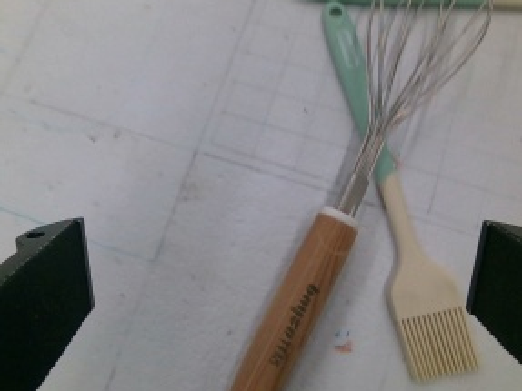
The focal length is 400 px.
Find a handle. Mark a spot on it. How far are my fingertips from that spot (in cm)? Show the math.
Where the fingertips would meet: at (273, 238), depth ≈ 11.4 cm
Handle: at (295, 308), depth ≈ 17.5 cm
Ahead = object depth − fingertip depth = 17.5 − 11.4 = 6.1 cm
Right of the fingertips ≈ 1.5 cm
Down from the fingertips ≈ 3.5 cm
Straight-line distance = √(ahead² + right² + down²) = √(6.1² + 1.5² + 3.5²) = 7.2 cm
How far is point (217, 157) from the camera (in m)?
0.215
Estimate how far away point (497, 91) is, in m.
0.210
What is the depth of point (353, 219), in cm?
18.2
